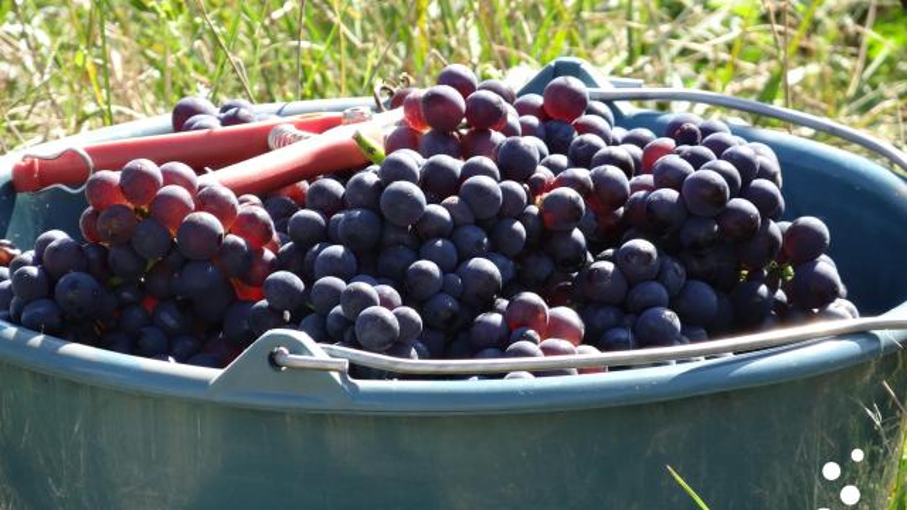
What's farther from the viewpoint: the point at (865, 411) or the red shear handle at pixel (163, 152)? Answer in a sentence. The red shear handle at pixel (163, 152) is the farther one.
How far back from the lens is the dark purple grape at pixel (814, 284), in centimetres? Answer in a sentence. Its depth is about 71.9 centimetres.
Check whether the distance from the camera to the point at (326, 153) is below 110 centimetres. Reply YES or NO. YES
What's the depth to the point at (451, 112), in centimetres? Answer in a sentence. The depth is 73.3 centimetres.
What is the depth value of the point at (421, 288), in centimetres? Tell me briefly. Close to 67.3 centimetres.
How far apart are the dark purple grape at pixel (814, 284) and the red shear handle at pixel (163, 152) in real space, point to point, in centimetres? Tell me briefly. ~25.0 centimetres
